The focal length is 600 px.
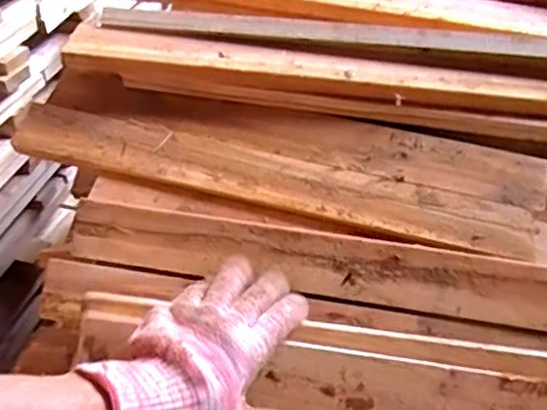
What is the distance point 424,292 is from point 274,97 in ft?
0.759

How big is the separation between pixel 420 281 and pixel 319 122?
185 millimetres

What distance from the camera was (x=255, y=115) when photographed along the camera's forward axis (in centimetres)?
59.0

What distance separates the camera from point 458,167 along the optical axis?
0.555 metres

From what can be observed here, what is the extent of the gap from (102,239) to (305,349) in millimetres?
206

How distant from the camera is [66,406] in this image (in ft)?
1.105

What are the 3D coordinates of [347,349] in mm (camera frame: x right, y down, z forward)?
(56, 110, 457)

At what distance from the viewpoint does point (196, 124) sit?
0.588 metres

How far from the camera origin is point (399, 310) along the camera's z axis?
0.498 meters

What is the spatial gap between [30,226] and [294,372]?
63.4 centimetres

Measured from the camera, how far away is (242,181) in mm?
558

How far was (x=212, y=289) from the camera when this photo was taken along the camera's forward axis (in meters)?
0.464

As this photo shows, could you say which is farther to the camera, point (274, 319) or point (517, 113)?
point (517, 113)

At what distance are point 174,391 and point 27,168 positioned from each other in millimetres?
602

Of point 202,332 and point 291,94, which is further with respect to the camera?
point 291,94

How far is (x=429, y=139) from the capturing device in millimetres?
567

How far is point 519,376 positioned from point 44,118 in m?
0.484

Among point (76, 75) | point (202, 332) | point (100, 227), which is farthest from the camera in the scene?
point (76, 75)

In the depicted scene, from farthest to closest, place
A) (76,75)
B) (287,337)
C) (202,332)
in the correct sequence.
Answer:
(76,75) → (287,337) → (202,332)

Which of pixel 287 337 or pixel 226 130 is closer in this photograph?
pixel 287 337

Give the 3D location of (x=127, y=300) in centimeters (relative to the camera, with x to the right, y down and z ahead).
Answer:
(-11.9, 7.7, 49.4)

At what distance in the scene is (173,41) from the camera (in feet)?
1.930

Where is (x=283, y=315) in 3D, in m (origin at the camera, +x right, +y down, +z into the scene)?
(0.008, 0.082, 0.449)
